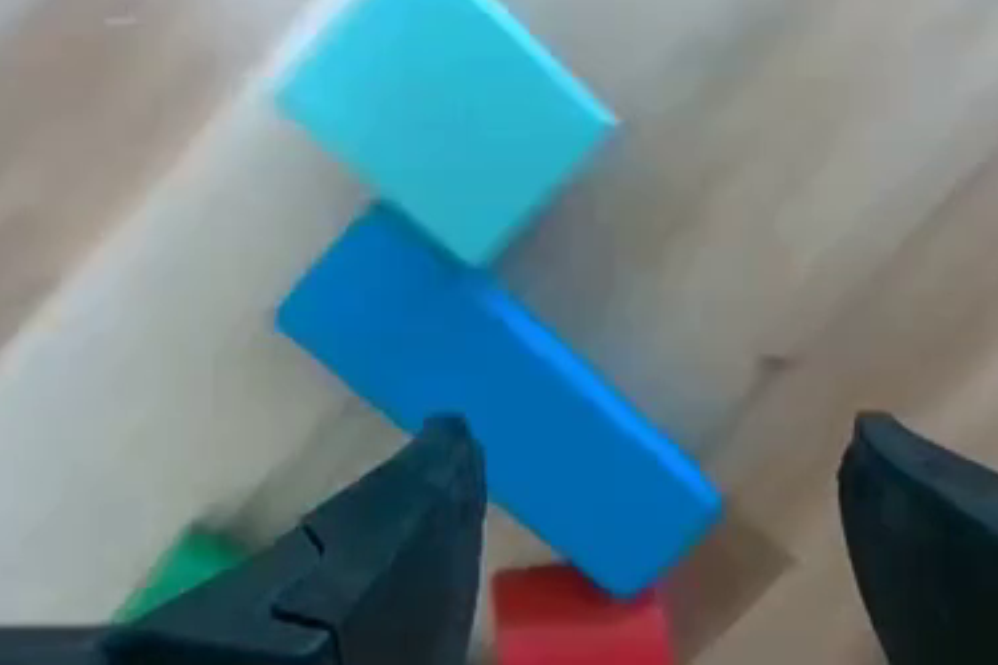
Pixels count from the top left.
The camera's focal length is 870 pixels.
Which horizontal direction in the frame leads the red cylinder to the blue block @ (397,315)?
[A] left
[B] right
[A] left
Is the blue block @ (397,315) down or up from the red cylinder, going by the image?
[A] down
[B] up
[B] up
